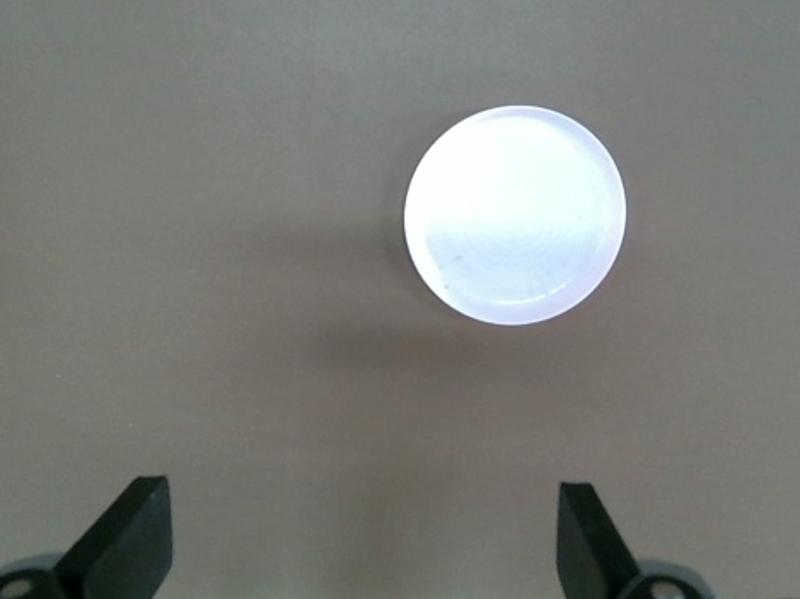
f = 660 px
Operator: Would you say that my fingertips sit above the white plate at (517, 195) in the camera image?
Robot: No.
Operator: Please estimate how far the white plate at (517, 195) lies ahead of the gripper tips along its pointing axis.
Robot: About 40.8 cm along the axis.
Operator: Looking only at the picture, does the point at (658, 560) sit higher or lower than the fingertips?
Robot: The point at (658, 560) is lower in the picture.
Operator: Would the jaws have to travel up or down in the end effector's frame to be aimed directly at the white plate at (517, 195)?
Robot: Shift up.
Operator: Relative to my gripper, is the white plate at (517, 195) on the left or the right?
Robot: The white plate at (517, 195)? right.
